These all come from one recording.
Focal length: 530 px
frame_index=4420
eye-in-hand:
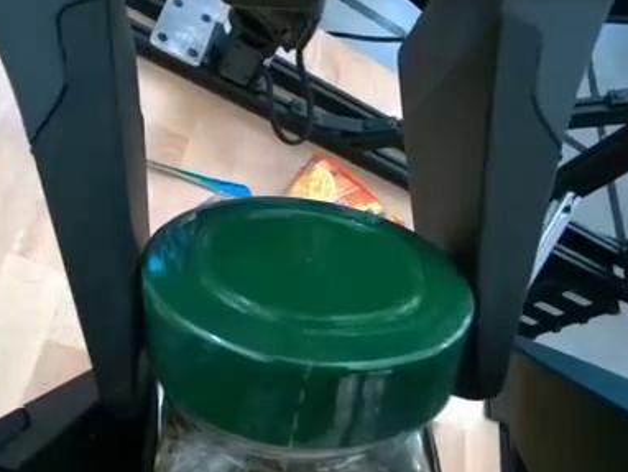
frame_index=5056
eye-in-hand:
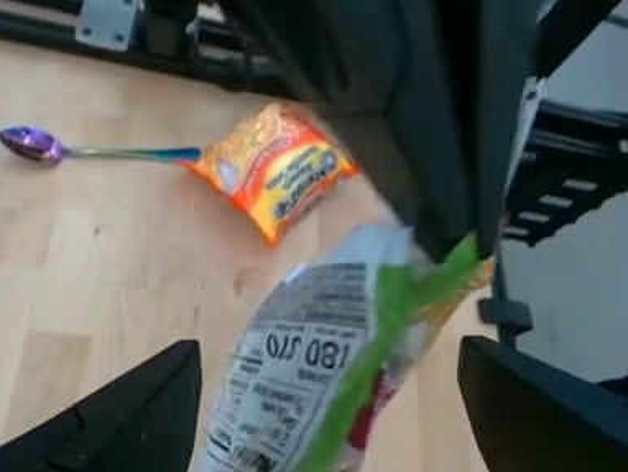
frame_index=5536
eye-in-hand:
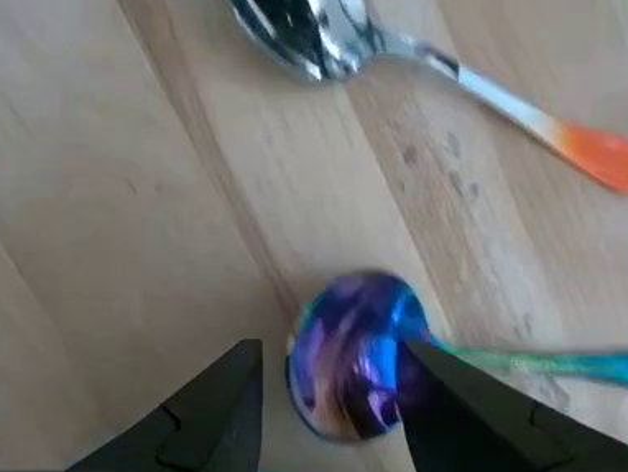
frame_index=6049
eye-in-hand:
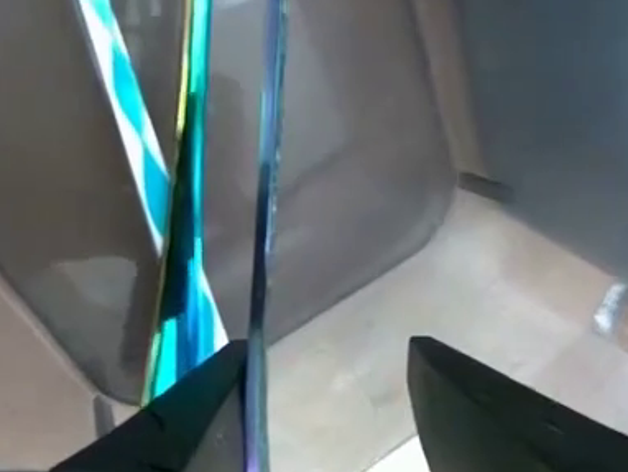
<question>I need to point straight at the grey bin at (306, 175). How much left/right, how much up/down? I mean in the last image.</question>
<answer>Move 0.1 inches to the left and 1.1 inches up.</answer>
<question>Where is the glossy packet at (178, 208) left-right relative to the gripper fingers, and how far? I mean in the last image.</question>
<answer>Roughly 1.3 inches to the left for the glossy packet at (178, 208).</answer>
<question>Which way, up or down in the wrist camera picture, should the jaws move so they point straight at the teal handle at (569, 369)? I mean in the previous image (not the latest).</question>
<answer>Needs to go down.</answer>
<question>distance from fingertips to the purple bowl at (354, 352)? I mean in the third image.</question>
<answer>About 0.5 inches from the purple bowl at (354, 352).</answer>
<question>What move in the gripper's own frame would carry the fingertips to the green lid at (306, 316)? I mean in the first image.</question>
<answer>The green lid at (306, 316) is 0.3 inches to the left, 1.1 inches up and 1.6 inches back.</answer>
